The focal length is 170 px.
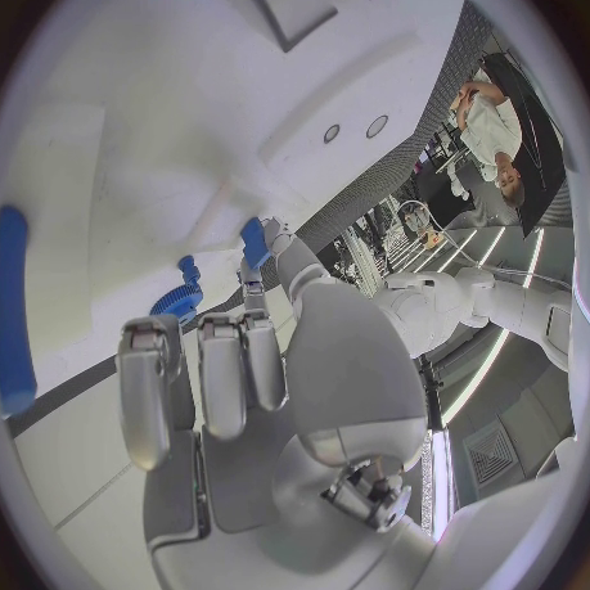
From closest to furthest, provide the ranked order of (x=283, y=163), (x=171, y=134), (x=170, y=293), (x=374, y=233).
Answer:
(x=171, y=134) < (x=283, y=163) < (x=170, y=293) < (x=374, y=233)

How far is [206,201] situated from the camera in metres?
0.089

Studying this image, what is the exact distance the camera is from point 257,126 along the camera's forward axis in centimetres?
6.7

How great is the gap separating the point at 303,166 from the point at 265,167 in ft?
0.123

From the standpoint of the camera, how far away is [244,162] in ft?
0.273

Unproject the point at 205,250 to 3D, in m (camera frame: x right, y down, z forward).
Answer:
(-0.075, -0.031, 0.133)

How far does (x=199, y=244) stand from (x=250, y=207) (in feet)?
0.150

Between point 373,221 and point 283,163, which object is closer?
point 283,163

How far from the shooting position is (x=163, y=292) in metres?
0.136

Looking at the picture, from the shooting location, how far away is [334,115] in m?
0.085

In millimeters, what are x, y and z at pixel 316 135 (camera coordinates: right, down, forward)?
(15, -84, 96)

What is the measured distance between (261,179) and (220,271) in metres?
0.117

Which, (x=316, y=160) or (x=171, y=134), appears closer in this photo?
(x=171, y=134)

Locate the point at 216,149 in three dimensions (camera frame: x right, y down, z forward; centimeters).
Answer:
(-3.6, -5.4, 6.5)

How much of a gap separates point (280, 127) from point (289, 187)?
60 mm

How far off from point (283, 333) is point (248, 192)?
1.083 m

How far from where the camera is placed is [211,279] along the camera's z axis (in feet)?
0.638

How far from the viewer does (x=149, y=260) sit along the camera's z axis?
0.297 ft

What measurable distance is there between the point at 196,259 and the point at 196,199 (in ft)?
0.205

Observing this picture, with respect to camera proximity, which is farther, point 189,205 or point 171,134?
point 189,205

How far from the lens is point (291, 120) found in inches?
2.93

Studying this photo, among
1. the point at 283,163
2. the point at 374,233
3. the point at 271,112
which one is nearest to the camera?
the point at 271,112

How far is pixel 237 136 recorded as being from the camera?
0.215ft
